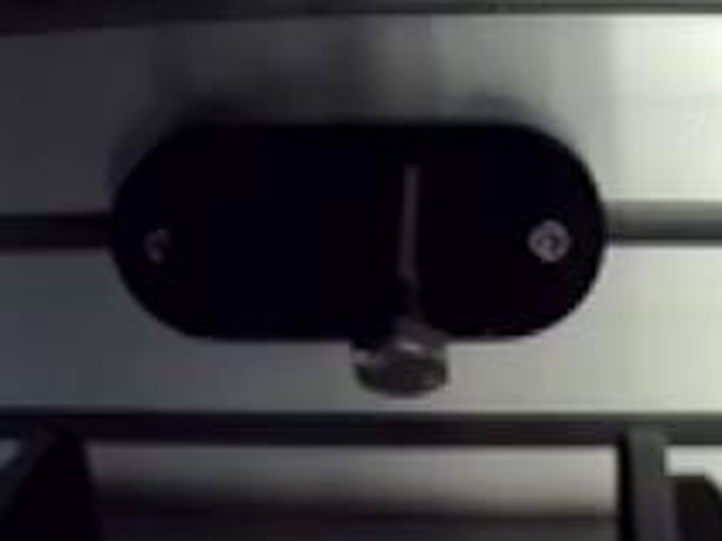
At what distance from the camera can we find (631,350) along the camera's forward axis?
281 millimetres

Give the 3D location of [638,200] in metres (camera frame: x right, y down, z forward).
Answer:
(0.058, -0.015, 0.270)

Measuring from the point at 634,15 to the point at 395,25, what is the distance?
0.048 m

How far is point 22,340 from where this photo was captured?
305mm

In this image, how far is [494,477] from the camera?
0.299 metres

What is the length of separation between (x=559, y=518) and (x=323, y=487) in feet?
0.184

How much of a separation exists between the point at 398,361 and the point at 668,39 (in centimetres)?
8.4

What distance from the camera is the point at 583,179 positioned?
0.260m

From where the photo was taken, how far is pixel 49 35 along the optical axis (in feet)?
0.896

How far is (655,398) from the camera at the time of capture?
0.284m

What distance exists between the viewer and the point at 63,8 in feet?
0.903

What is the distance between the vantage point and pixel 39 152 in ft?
0.932

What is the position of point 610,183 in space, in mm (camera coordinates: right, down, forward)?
(51, -18, 265)

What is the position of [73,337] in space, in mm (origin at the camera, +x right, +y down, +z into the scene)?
(-67, 15, 302)

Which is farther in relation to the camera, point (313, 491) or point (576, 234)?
point (313, 491)

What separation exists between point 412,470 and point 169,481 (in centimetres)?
6.1

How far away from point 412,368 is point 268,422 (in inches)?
3.27

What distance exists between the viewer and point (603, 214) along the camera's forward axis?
261 millimetres

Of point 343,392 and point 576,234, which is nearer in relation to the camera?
point 576,234
